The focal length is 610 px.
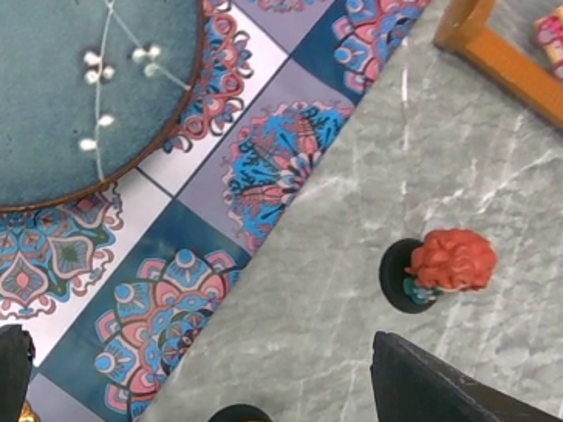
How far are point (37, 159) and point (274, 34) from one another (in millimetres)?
163

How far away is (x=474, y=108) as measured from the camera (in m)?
0.429

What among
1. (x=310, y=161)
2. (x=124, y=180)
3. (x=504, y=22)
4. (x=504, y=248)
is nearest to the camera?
(x=124, y=180)

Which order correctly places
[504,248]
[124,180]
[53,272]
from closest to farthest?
[53,272], [124,180], [504,248]

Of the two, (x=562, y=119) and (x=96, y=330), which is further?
(x=562, y=119)

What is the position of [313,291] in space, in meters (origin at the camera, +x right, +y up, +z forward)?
(0.018, -0.048, 0.359)

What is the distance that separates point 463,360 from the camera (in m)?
0.391

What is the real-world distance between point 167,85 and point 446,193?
7.69 inches

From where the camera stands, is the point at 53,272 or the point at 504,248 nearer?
the point at 53,272

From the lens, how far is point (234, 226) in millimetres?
342

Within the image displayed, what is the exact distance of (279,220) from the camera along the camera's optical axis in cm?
35.8

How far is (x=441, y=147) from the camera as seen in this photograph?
1.355 feet

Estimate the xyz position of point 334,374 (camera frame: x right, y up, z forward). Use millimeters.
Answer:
(31, -97, 355)

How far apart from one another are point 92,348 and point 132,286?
1.52 inches

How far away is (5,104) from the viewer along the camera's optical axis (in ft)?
0.982

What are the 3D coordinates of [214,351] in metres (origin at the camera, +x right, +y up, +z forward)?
(-0.038, -0.078, 0.330)

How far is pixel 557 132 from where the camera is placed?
0.454 metres

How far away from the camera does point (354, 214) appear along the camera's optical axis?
37.9 centimetres

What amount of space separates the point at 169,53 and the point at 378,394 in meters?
0.241

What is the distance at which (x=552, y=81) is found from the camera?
427 millimetres

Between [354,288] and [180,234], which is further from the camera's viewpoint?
[354,288]

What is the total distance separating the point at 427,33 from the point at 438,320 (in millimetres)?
190

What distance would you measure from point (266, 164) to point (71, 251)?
0.122m
